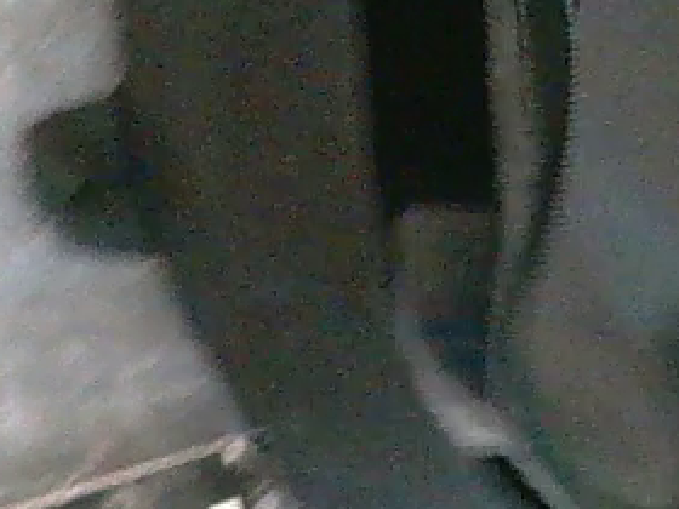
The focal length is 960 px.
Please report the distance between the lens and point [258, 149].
Around 22.8 cm
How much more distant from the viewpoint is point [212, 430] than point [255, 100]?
Around 5.0 cm
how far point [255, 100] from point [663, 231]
Around 12.1 cm
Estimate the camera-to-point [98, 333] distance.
Around 26.2 cm
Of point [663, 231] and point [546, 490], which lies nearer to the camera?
Point [546, 490]
